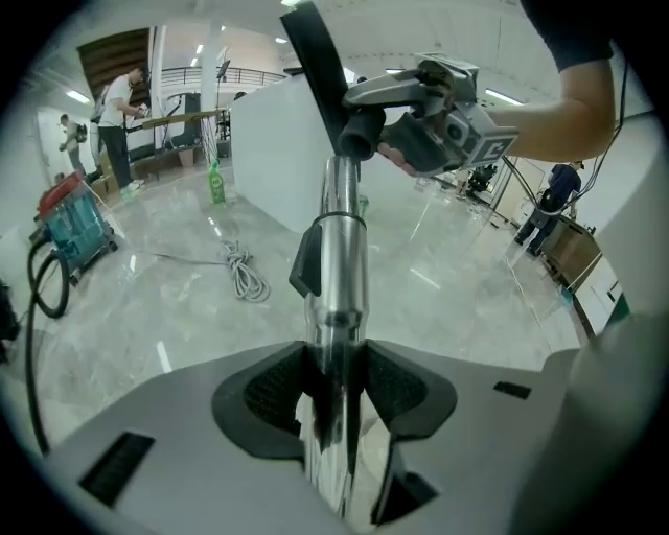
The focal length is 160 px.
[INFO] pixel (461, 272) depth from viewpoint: 64 centimeters
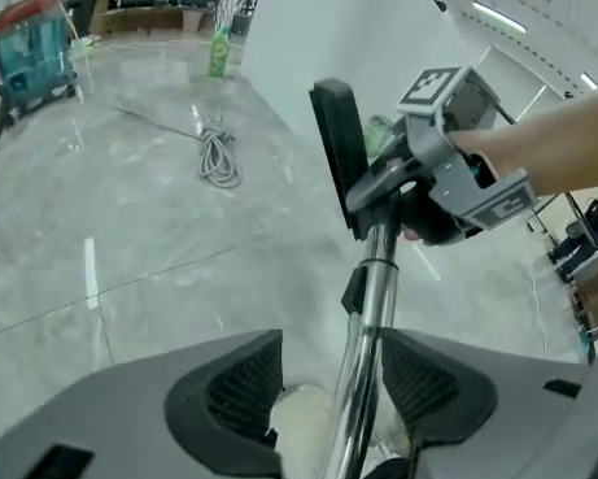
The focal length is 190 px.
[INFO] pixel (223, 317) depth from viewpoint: 27 centimeters
